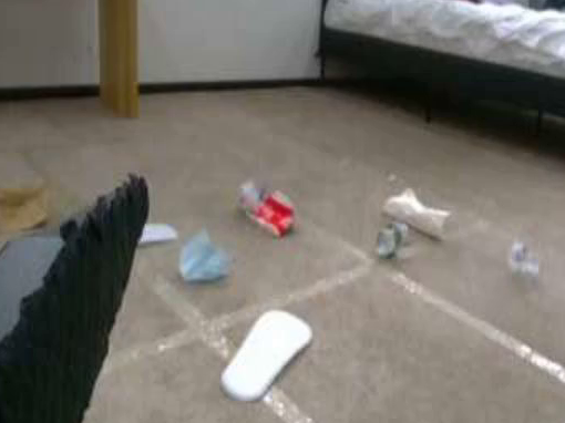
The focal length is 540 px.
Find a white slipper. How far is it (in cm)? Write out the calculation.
Position in the image: (279, 337)
Edges: (244, 340), (281, 372)
Size in pixels = √((281 − 244)² + (372 − 340)²) = 49 px
True size ≈ 9.6 cm
Distance = focal length × true size ÷ size in pixels = 540 × 9.6 ÷ 49 = 105.8 cm
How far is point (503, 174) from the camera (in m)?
2.449
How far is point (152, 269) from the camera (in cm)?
133.6
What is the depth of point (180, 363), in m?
1.033
